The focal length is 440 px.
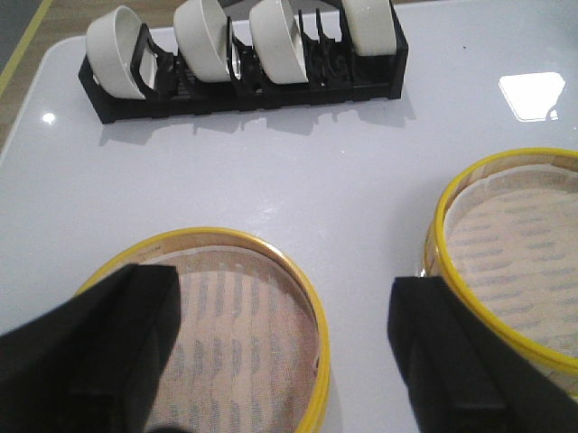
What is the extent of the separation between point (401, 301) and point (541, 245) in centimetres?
36.6

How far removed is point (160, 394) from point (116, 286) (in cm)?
29.5

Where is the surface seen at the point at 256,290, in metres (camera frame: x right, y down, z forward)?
(-0.030, 0.084, 0.397)

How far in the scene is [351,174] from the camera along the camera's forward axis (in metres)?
0.518

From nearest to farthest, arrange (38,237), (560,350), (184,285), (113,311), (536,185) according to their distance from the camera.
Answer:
(113,311) → (560,350) → (184,285) → (536,185) → (38,237)

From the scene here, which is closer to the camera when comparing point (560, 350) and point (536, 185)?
point (560, 350)

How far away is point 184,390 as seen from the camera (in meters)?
0.355

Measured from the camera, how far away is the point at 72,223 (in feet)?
1.637

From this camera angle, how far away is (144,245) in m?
0.406

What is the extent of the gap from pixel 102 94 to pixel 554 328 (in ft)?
1.804

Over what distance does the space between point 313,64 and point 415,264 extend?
0.315m

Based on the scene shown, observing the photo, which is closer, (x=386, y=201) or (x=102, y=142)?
(x=386, y=201)

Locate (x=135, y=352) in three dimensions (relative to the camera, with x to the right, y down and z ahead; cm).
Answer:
(-2.9, 2.9, 8.4)

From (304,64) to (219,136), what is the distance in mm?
148

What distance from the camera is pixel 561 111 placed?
55.7 centimetres

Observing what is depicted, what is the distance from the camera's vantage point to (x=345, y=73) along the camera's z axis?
1.968ft

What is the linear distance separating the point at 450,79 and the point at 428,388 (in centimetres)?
59.3

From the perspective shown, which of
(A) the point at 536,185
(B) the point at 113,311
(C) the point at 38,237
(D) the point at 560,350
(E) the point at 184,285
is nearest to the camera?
(B) the point at 113,311

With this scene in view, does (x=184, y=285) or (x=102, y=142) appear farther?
(x=102, y=142)

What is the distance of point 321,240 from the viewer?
1.526 ft

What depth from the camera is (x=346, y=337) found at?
0.399 m

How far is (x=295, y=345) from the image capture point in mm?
364

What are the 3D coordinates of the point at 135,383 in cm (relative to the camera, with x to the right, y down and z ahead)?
(-2.8, 3.4, 8.1)
